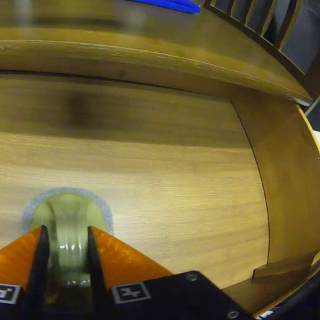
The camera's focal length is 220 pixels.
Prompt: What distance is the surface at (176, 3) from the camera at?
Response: 248mm

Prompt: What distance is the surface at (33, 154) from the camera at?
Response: 172mm

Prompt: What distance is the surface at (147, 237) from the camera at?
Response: 178mm

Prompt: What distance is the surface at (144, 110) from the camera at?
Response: 252mm

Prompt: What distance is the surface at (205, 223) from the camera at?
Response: 207mm

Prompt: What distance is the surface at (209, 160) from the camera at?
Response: 251mm

